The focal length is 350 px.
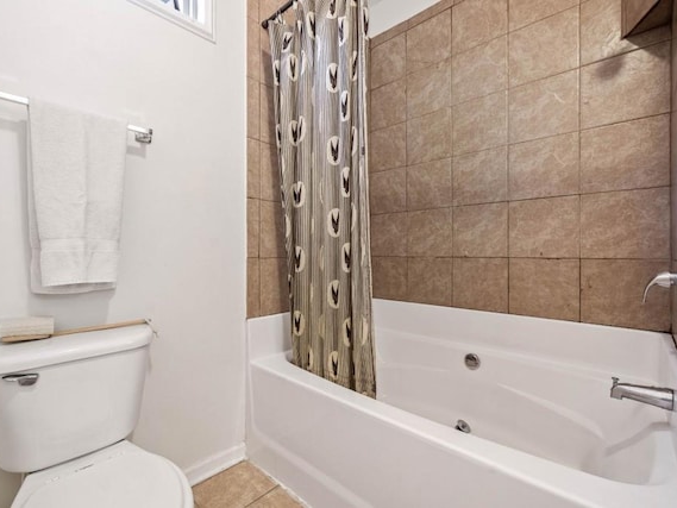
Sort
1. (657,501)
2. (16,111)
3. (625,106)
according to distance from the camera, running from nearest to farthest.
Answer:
(657,501), (16,111), (625,106)

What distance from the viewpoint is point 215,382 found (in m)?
1.57

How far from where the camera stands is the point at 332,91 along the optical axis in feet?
4.64

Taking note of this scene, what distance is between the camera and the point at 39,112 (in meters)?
1.02

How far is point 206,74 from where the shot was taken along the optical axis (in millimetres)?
1501

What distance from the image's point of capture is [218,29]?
60.4 inches

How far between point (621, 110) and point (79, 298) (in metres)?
2.21

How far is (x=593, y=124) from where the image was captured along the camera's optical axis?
5.03 ft

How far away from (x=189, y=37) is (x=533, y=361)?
6.84ft

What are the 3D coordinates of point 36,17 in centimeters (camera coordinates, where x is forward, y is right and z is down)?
(107, -96, -75)

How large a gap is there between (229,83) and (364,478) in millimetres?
1690

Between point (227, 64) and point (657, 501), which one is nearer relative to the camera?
point (657, 501)

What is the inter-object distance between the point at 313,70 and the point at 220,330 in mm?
1225

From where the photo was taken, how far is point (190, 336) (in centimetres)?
148

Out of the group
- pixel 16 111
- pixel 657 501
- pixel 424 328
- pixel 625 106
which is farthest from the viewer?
pixel 424 328

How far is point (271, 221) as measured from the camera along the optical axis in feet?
5.69

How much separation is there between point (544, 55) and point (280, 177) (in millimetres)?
1364

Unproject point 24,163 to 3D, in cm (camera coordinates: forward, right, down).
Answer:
(106, -99, -28)

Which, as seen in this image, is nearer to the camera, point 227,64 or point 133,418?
point 133,418

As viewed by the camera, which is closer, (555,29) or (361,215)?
(361,215)

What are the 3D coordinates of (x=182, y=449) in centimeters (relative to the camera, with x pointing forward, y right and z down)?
(147, -67, 84)

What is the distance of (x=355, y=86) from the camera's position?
1.36 m

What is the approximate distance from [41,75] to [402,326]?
199cm
